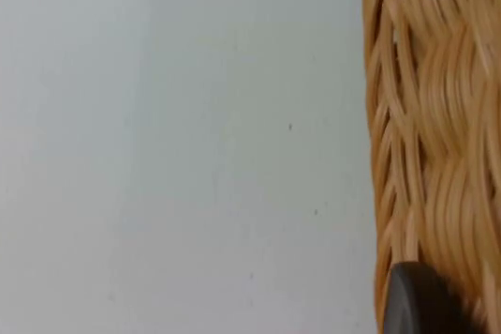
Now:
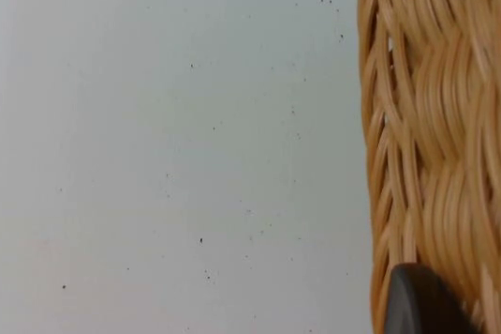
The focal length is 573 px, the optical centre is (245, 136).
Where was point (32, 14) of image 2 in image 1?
[78, 51]
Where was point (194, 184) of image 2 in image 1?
[282, 293]
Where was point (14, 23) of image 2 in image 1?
[53, 64]
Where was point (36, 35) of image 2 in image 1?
[82, 80]
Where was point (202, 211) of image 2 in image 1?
[291, 331]
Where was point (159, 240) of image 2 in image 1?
out of view
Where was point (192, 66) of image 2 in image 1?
[287, 124]
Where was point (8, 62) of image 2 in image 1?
[43, 119]
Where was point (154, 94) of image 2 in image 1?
[235, 164]
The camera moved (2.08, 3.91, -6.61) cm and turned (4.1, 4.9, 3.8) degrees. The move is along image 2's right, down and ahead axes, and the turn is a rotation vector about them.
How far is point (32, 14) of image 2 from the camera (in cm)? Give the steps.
In image 1: (78, 51)
Lens distortion: small
Corrected for the turn = (78, 51) rotated by (-4.1, -4.9, -3.8) degrees = (21, 104)
Disparity in y = 104 - 14 = 90 px
Pixels from centre = 104 - 136 = -32 px
Depth = (focal length * move down - pixels from centre * move ahead) / disparity = (573 * 3.91 - (-32) * (-6.61)) / 90 = (2240.43 - 211.52) / 90 = 2028.91 / 90 = 22.5 cm
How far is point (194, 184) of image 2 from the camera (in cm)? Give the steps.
In image 1: (282, 293)
Lens distortion: small
Corrected for the turn = (282, 293) rotated by (-4.1, -4.9, -3.8) degrees = (245, 336)
Disparity in y = 336 - 184 = 152 px
Pixels from centre = 336 - 136 = 200 px
Depth = (focal length * move down - pixels from centre * move ahead) / disparity = (573 * 3.91 - 200 * (-6.61)) / 152 = (2240.43 - (-1322)) / 152 = 3562.43 / 152 = 23.4 cm
